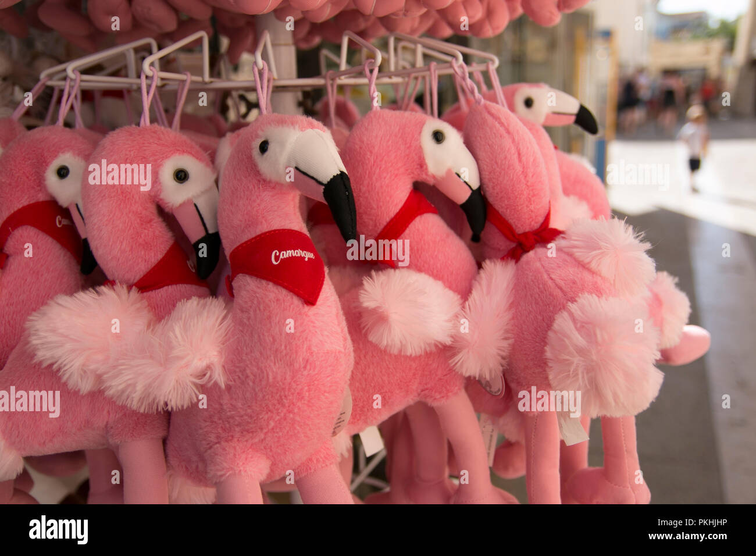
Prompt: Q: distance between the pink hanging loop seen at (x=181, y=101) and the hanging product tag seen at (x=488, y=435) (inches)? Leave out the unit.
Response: 14.0

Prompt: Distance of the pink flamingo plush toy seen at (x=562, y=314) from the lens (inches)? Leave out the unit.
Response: 20.2

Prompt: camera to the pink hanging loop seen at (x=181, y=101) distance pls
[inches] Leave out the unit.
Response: 22.8

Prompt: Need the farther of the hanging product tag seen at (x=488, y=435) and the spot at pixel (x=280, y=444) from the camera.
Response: hanging product tag seen at (x=488, y=435)

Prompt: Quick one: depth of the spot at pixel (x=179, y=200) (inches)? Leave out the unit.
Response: 20.6

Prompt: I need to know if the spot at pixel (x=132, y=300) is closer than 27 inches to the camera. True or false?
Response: true

